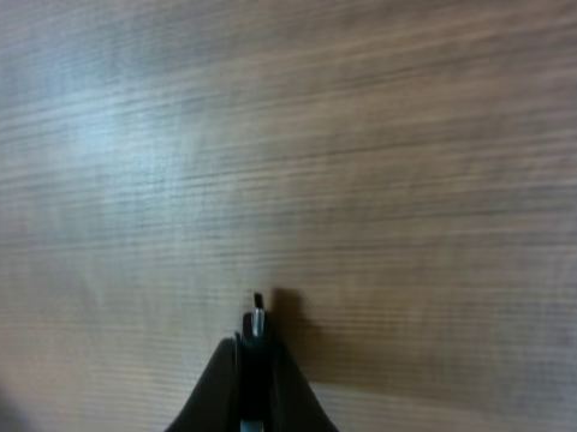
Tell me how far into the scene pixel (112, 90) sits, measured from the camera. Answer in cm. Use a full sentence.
From the viewpoint of this photo, pixel (112, 90) is 9.5 cm away.
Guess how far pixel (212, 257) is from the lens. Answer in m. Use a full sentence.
Relative to the camera, pixel (212, 257) sits at a depth of 0.097 m.
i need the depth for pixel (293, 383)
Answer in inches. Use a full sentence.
Looking through the camera, pixel (293, 383) is about 2.7 in away.
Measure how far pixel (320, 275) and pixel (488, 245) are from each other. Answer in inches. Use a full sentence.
The distance separating pixel (320, 275) and pixel (488, 245) is roughly 1.4 in.
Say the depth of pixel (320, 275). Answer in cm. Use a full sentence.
The camera sees pixel (320, 275) at a depth of 9.2 cm.
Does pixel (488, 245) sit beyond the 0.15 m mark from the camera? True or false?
False.
